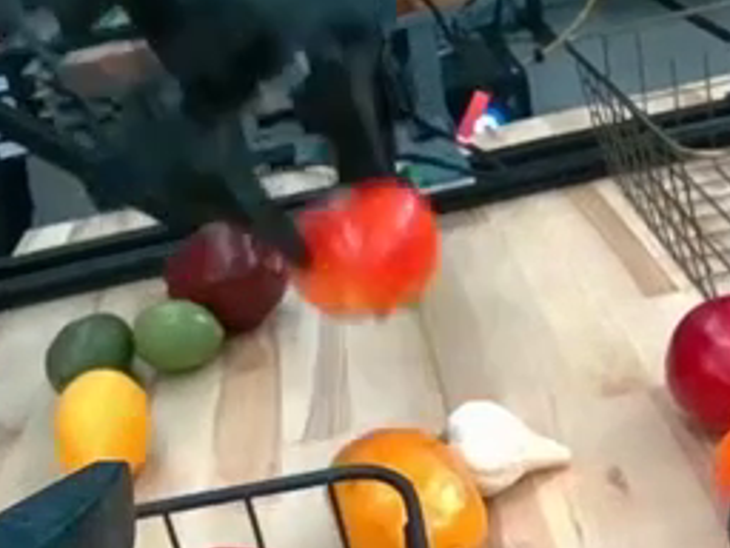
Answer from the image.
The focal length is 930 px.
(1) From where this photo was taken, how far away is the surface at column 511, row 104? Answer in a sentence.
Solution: The surface at column 511, row 104 appears at a camera distance of 216.5 cm.
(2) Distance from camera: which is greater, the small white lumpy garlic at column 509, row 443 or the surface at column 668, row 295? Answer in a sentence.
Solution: In terms of distance to the camera, between the small white lumpy garlic at column 509, row 443 and the surface at column 668, row 295 the larger belongs to the surface at column 668, row 295.
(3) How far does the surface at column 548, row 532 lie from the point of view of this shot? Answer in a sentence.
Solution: In camera coordinates, the surface at column 548, row 532 has a depth of 42.4 cm.
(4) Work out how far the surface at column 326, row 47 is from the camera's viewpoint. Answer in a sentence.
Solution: From where the picture was taken, the surface at column 326, row 47 is about 47.3 cm away.
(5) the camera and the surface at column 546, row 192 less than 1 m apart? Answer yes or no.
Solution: yes
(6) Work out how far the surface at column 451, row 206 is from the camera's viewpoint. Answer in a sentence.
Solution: The distance from the camera to the surface at column 451, row 206 is 77.4 cm.
